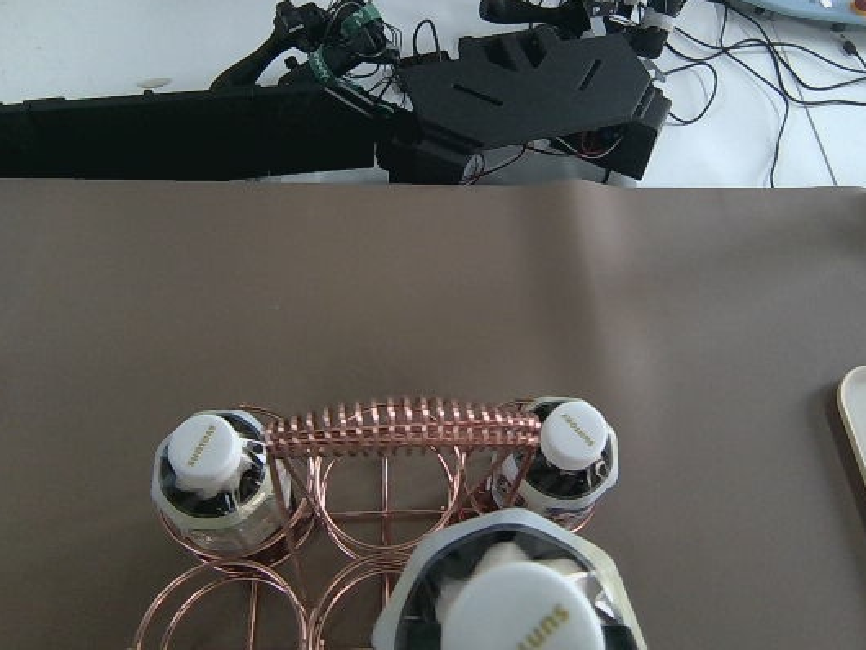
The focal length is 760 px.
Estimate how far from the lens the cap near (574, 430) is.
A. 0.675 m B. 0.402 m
B

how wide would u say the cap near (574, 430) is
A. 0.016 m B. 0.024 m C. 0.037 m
C

